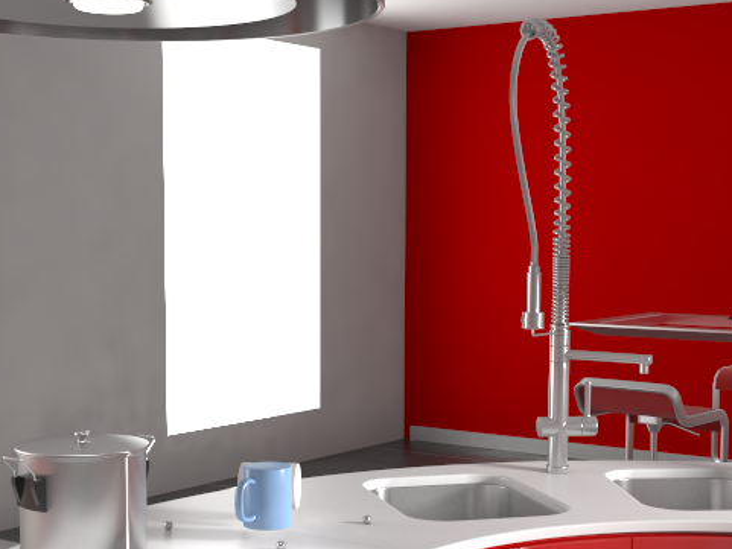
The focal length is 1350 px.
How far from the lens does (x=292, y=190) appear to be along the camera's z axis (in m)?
8.08

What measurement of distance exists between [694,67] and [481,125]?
1.39 m

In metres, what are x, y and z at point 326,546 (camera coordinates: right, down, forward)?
(-0.06, 0.44, 2.15)

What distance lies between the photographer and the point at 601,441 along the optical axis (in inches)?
312

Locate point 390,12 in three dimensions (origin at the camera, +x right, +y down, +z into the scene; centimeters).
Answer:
(14, -150, 788)

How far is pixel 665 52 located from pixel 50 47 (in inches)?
135

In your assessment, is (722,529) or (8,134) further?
(8,134)

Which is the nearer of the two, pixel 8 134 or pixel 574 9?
pixel 8 134

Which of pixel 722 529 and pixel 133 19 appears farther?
pixel 722 529

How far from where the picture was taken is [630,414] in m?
4.76

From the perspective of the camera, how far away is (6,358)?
240 inches

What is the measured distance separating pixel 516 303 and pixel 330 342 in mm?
1163

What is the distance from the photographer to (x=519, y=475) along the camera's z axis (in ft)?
9.10

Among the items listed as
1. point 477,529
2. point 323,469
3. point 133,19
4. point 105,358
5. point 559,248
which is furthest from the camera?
point 323,469

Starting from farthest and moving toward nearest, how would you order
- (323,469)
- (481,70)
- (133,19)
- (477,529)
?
(481,70) > (323,469) > (477,529) > (133,19)

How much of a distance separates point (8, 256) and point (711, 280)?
381 cm

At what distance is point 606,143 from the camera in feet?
25.8

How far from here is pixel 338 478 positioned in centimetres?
274

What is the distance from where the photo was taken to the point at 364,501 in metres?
2.51

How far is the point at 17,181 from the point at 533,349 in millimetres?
3415

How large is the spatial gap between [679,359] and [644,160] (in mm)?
1152

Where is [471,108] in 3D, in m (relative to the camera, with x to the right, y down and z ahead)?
(0.65, -1.02, 8.39)

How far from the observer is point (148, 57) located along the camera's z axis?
6.79 metres
